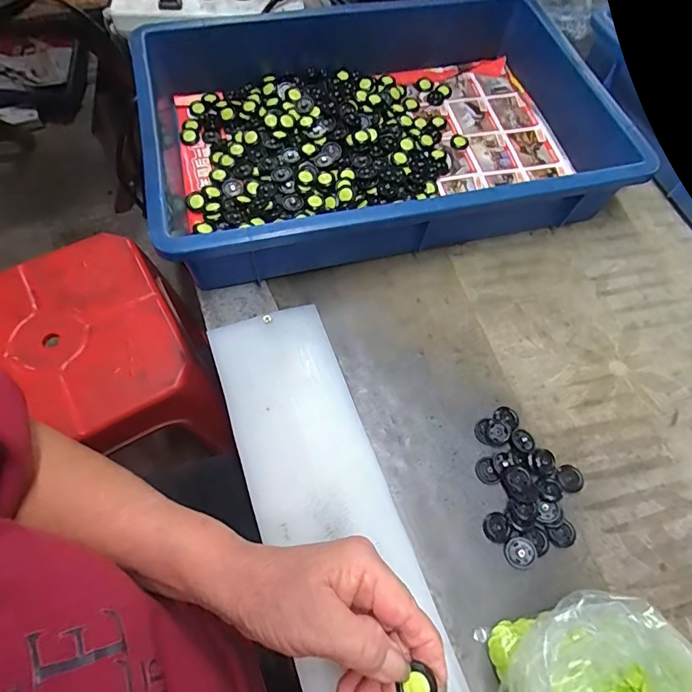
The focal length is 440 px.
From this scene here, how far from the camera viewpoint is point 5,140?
1191 mm

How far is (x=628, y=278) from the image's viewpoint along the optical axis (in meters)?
0.415

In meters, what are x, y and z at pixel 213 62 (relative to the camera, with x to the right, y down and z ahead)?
(-0.142, -0.302, 0.477)

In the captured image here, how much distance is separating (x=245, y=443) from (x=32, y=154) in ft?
4.460

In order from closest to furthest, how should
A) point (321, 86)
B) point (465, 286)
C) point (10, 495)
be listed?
point (10, 495), point (465, 286), point (321, 86)

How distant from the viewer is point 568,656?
0.245 meters

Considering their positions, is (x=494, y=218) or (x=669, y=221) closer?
(x=494, y=218)

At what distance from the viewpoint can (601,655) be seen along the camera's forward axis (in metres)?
0.247

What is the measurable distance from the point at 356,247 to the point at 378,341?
0.083 m

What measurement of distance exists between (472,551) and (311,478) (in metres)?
0.124

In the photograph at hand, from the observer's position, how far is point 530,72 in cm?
49.7

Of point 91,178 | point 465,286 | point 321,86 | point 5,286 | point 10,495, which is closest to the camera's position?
point 10,495

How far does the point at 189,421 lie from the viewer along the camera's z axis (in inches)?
23.73

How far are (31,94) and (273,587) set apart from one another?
1.605 m

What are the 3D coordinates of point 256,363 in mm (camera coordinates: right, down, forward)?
(-72, 14, 357)

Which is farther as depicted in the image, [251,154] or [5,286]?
[5,286]

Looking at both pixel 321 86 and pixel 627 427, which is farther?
pixel 321 86

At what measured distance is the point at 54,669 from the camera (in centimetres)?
17.0

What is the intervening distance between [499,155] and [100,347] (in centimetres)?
51.5

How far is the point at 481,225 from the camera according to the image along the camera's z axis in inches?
15.61

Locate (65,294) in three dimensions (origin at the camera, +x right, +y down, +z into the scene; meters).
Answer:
(-0.362, -0.066, 0.578)

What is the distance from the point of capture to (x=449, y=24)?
1.572 feet

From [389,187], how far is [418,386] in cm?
19.7
